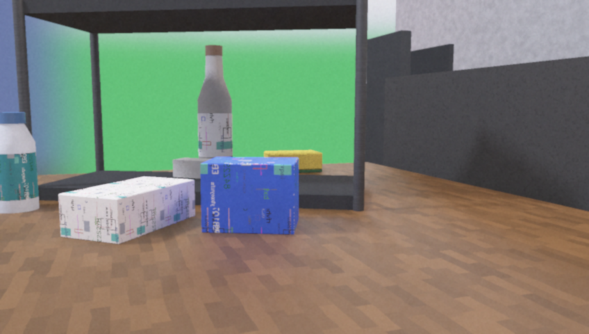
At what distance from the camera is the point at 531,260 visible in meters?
0.409

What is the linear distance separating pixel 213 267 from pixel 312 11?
0.369 m

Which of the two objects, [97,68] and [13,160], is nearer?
[13,160]

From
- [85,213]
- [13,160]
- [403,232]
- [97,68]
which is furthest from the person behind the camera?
[97,68]

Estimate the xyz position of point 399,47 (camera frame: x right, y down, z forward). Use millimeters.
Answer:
(518, -587, 2419)

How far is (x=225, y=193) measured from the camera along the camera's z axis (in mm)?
490

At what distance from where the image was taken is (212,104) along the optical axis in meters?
0.836

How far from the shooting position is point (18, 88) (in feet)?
2.114

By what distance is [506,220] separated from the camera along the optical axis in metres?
0.552

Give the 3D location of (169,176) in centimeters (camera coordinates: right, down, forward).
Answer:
(-19.7, 1.5, 77.1)

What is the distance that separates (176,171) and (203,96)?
6.06 inches

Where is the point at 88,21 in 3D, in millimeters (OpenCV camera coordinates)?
(-293, -206, 700)

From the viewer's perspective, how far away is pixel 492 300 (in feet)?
1.062

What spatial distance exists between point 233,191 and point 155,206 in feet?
0.276

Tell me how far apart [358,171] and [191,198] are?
20.1cm

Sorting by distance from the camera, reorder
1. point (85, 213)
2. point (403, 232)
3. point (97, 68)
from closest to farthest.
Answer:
point (85, 213)
point (403, 232)
point (97, 68)

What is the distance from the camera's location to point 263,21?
697 millimetres

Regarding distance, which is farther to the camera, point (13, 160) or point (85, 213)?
point (13, 160)

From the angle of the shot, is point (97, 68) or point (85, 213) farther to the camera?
point (97, 68)

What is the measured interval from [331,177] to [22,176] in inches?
16.67

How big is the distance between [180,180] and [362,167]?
0.704ft

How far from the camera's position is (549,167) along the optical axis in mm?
715

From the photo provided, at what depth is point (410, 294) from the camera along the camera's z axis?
33.4 centimetres
